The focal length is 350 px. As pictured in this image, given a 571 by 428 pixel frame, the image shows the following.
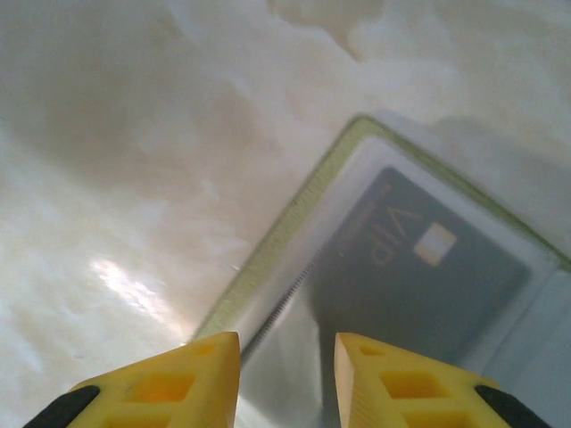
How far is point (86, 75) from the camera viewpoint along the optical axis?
12.7 centimetres

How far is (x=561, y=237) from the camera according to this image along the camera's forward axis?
11.2 cm

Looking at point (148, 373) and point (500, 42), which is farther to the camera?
point (500, 42)

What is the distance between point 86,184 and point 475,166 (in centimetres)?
13.5

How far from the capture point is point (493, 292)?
4.43 inches

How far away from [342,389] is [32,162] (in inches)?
5.18

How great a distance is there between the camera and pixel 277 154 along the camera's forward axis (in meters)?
0.120

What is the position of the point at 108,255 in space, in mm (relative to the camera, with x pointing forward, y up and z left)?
(126, -14, 64)

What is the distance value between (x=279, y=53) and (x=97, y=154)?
0.074 metres

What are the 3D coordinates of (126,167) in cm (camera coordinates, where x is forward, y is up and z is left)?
(12.5, 1.8, 5.7)

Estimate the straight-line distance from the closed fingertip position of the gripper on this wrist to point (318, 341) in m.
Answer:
0.026

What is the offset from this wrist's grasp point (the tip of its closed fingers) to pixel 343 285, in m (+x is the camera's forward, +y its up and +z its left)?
(0.023, 0.013, -0.018)

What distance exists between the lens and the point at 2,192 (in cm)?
12.9

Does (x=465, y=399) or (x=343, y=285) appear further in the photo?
(x=343, y=285)

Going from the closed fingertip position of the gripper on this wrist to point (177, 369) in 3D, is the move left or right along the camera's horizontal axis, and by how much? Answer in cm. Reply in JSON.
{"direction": "left", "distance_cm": 2.3}

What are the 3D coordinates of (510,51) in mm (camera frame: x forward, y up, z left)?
(114, 55, -74)

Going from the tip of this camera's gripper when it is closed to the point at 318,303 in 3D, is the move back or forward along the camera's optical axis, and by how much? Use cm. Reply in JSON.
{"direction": "forward", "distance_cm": 2.4}

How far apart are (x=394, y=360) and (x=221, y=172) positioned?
3.17 inches

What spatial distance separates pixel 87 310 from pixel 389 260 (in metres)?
0.108

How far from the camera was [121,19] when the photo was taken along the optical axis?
0.413 ft

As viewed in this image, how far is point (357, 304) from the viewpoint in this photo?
0.379 ft

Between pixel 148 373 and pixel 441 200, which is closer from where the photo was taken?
pixel 148 373

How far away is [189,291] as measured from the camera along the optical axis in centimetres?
12.3

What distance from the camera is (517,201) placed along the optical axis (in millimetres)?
113

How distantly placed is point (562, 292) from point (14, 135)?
7.80 inches
